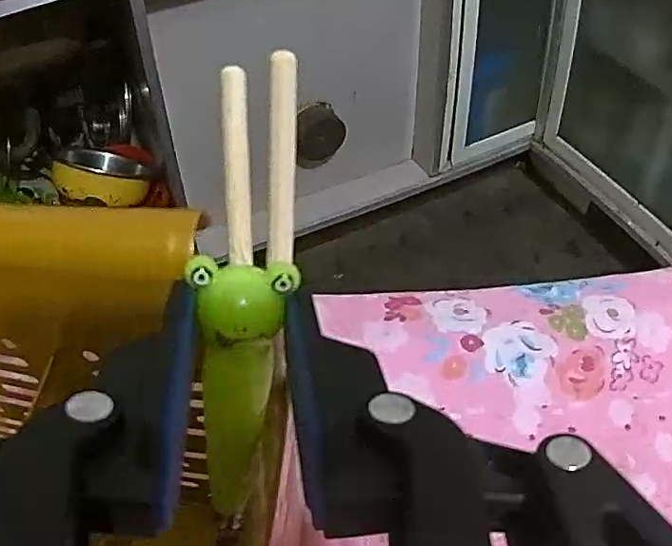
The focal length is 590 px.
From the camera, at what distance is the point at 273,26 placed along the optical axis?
0.95 meters

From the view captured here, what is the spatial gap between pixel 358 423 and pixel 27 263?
3.88 inches

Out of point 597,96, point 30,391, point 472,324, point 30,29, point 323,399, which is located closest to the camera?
point 323,399

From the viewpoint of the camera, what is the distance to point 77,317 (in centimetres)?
14.7

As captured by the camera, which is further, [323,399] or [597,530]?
[323,399]

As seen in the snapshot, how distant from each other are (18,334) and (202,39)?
0.85 metres

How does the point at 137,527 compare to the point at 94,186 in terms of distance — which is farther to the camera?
the point at 94,186

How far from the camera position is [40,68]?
0.83m

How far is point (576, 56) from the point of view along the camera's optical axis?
120.0cm

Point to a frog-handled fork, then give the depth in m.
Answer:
(241, 377), 0.128 m

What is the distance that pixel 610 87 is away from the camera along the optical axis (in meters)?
1.16

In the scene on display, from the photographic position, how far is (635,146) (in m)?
1.17

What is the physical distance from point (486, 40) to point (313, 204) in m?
0.52

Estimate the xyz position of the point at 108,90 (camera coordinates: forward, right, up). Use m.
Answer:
(1.192, -0.504, 0.399)

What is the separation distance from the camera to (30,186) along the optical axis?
1075 mm

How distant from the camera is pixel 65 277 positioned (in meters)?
0.14

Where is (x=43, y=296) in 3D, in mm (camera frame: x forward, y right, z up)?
(142, -76, -9)

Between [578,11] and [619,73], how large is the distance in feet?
0.53
